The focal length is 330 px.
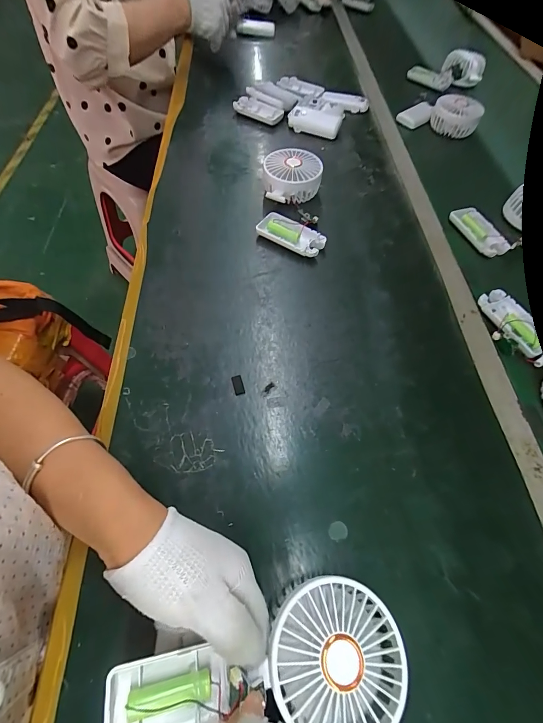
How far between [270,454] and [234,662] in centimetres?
15.3

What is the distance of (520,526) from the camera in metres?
0.290

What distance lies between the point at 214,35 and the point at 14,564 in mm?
934

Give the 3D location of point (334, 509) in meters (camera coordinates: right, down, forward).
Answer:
(0.057, 0.132, 0.295)

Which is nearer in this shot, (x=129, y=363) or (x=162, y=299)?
(x=129, y=363)

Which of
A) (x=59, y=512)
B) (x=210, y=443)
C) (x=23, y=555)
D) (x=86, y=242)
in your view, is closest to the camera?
(x=23, y=555)

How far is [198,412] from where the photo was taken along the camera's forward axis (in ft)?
1.115

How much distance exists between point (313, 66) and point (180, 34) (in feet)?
1.136

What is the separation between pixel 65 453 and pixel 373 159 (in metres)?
0.628

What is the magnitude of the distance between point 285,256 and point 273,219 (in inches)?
2.40

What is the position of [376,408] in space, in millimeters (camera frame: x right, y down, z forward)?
(110, 49, 345)

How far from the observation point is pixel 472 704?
23.1 centimetres

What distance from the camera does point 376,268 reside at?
450 millimetres

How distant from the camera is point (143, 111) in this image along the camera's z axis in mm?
734

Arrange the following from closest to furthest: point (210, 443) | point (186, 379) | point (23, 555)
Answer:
point (23, 555) < point (210, 443) < point (186, 379)

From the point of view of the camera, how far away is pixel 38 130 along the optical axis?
1582mm

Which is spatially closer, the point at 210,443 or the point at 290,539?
the point at 290,539

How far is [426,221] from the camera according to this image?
50.2cm

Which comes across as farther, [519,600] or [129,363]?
[129,363]

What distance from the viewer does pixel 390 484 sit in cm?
30.7

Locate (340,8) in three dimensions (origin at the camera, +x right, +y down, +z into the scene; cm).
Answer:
(21.9, -112.5, 105.2)

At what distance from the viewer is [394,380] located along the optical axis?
1.193ft

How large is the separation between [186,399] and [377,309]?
25.3 cm
